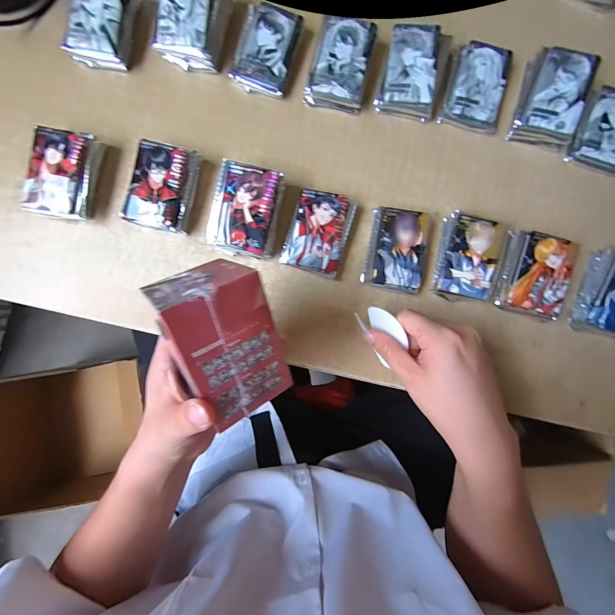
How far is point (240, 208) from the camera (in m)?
0.299
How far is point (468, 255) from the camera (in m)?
0.312
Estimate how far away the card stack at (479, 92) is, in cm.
34.5
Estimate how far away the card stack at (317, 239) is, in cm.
33.3
